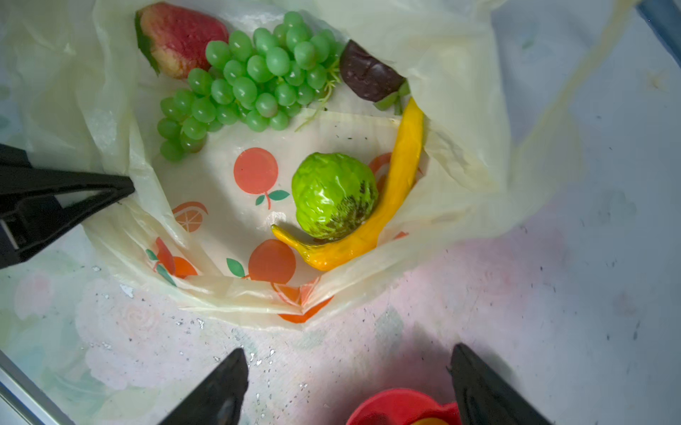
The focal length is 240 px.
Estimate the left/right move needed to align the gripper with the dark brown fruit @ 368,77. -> Right: 0.022m
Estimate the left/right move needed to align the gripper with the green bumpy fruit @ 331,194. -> Left: 0.009m
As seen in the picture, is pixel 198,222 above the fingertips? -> Yes
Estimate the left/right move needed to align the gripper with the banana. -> Right: 0.050m
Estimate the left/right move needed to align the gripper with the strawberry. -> Left: 0.132m
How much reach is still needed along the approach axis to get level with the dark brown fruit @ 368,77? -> 0.174m
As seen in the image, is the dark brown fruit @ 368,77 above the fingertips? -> Yes
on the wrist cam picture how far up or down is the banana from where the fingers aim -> Up: 0.023m
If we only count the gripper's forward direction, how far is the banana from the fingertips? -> 0.151m
